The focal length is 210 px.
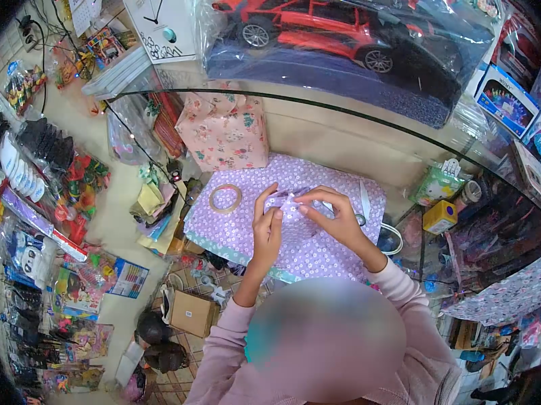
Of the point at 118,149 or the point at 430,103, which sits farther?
the point at 118,149

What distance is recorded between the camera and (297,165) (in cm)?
60.0

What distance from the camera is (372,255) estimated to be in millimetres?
321

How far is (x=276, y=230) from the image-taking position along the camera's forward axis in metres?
0.350

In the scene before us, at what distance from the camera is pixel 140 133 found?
57.3 cm

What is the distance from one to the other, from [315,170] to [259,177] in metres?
0.163

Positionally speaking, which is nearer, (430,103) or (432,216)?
(430,103)

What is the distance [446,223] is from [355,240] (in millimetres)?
342

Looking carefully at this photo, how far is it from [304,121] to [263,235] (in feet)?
1.112

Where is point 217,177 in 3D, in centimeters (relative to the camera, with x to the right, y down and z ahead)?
(-16.1, -7.5, 61.7)

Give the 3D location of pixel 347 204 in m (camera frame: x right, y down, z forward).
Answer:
(0.121, 0.004, 0.313)

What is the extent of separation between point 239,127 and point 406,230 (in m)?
0.643

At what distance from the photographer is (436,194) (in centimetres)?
42.1

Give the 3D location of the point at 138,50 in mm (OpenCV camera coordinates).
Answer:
(-216, -247, 216)

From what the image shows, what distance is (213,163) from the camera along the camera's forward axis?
0.591 metres

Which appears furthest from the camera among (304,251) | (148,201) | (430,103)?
(148,201)

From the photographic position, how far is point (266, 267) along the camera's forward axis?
14.47 inches

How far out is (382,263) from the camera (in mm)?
325

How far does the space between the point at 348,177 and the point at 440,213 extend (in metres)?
0.284

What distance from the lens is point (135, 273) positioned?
107.7 cm

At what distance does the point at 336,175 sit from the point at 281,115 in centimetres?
22.9

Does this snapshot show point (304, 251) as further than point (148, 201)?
No

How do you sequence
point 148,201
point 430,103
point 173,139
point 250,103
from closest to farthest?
point 430,103, point 250,103, point 173,139, point 148,201
